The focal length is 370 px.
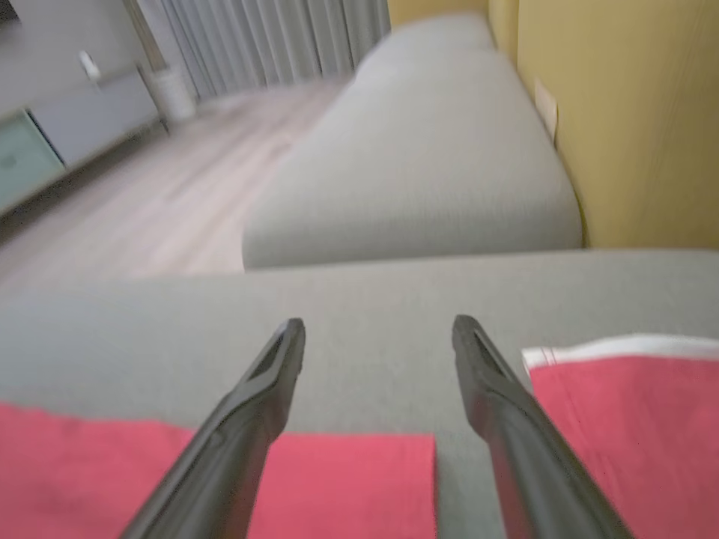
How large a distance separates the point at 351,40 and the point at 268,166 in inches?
82.09

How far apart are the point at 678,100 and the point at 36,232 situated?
2.464 meters

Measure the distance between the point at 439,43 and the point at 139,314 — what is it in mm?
1560

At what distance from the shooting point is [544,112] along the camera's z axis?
0.803m

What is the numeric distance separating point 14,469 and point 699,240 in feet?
2.279

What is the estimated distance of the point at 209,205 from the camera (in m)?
1.651

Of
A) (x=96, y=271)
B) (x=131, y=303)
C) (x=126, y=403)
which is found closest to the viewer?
(x=126, y=403)

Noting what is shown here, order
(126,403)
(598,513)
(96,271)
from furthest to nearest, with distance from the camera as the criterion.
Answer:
(96,271) > (126,403) > (598,513)

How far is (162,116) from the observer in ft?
9.536

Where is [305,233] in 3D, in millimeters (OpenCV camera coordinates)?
(-86, -58, 609)

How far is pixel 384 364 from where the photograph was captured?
0.290 meters

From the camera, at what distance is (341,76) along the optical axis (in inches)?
128.82

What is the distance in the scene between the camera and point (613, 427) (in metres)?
0.178

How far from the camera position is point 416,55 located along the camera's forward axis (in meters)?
1.447

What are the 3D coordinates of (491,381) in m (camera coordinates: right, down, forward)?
(0.030, 0.026, 0.081)

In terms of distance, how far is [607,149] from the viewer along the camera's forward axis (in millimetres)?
474

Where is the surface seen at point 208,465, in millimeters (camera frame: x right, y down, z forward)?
(-27, 34, 63)

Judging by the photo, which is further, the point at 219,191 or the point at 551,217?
the point at 219,191

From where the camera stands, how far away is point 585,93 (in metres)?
0.557

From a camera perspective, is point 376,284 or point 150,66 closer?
point 376,284

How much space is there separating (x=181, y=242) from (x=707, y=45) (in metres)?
1.481

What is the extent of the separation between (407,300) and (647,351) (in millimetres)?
193

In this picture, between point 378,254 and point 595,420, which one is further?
point 378,254
